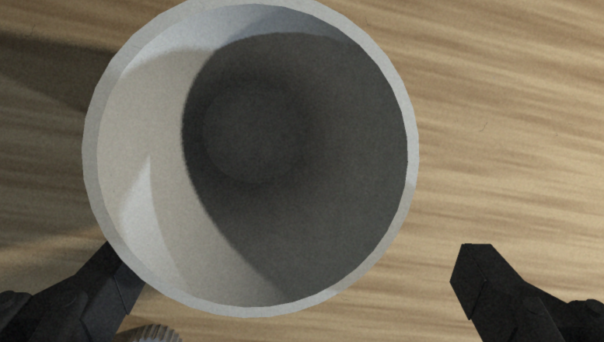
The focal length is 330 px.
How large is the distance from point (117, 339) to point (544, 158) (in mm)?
252

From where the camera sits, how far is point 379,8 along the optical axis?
0.521 feet

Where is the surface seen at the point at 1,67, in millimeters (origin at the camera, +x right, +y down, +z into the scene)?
(-127, -44, 140)

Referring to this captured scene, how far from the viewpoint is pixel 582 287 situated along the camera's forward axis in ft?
0.70

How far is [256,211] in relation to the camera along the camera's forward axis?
13.5cm

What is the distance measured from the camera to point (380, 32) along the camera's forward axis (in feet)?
0.53

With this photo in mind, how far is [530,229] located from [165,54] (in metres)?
0.21

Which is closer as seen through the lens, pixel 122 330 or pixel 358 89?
pixel 358 89

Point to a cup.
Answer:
(250, 152)

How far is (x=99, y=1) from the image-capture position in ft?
0.46

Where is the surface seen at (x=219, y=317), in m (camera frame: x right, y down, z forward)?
(-0.045, 0.079, 0.180)

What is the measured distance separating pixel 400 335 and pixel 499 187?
103 mm

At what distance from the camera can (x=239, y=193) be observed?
0.15 m

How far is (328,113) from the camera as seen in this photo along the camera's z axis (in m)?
0.13

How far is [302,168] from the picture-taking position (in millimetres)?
154

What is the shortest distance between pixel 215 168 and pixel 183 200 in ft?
0.15

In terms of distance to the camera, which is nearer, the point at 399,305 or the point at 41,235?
the point at 41,235

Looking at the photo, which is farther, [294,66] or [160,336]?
[160,336]
